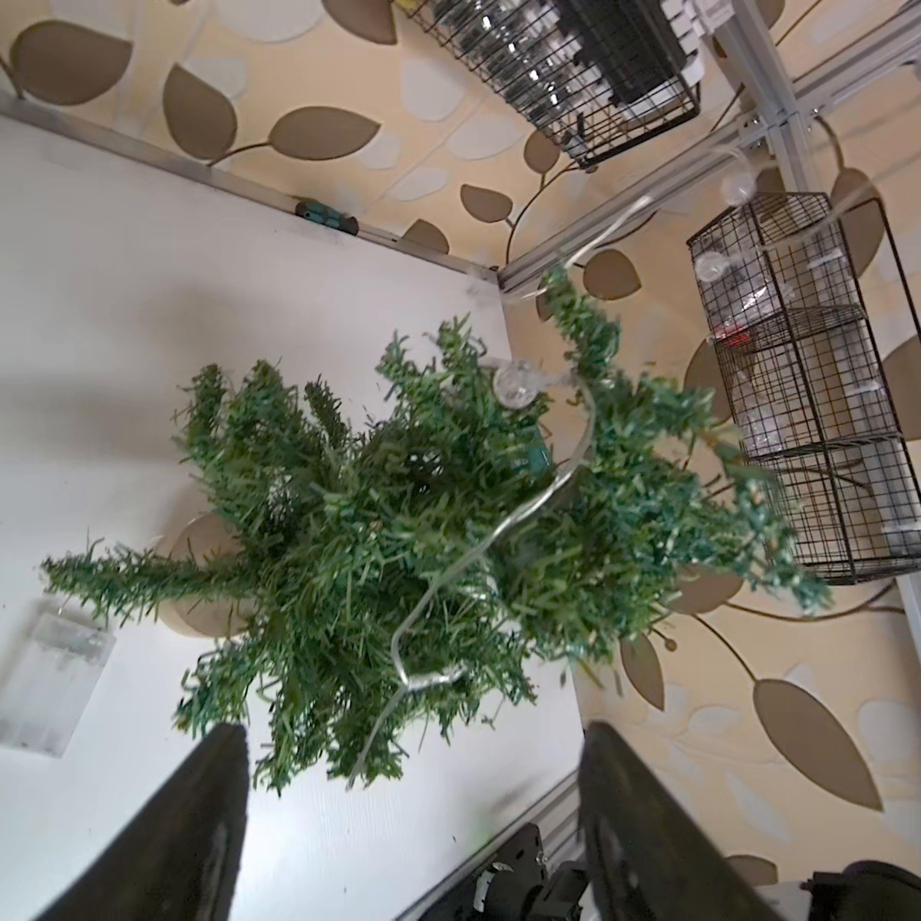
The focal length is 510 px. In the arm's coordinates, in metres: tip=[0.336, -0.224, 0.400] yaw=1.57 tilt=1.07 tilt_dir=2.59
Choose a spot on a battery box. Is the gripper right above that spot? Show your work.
Battery box: at (44, 682)
Where the gripper would land: (32, 696)
Offset right in the picture ≈ 0.005 m
Offset up in the picture ≈ 0.009 m
Picture right, in the arm's axes = (cos(yaw), sin(yaw)) = (cos(1.57), sin(1.57)) = (0.001, 1.000)
Picture up, in the arm's axes = (-sin(yaw), cos(yaw)) = (-1.000, 0.001)
Move = offset right × picture right + offset up × picture up = 0.005 × (0.001, 1.000) + 0.009 × (-1.000, 0.001) = (-0.009, 0.005) m
Goal = tip + move = (0.336, -0.224) + (-0.009, 0.005) = (0.327, -0.219) m
Length of the move = √((-0.009)² + 0.005²) = 0.010 m
Lined up (within 0.02 m)? 0.010 < 0.02, so yes
